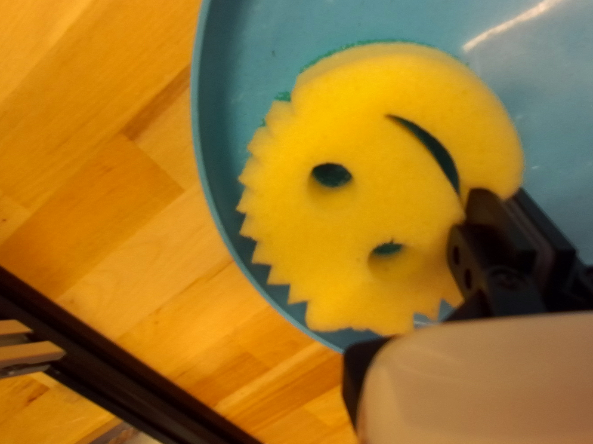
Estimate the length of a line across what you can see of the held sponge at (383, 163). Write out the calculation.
Real span ≈ 10.4 cm
Opposite edges: (305, 322), (440, 51)
Span in pixels = sqrt((440 - 305)^2 + (322 - 51)^2) = 303 px
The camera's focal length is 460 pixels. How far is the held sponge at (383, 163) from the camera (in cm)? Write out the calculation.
Distance = focal length * real span / span in pixels = 460 * 10.4 / 303 = 15.8 cm
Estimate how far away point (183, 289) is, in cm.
22.2
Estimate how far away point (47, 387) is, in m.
0.254
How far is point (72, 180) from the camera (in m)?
0.191
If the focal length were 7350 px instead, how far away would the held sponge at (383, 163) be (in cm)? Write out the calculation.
Distance = focal length * real span / span in pixels = 7350 * 10.4 / 303 = 252.3 cm
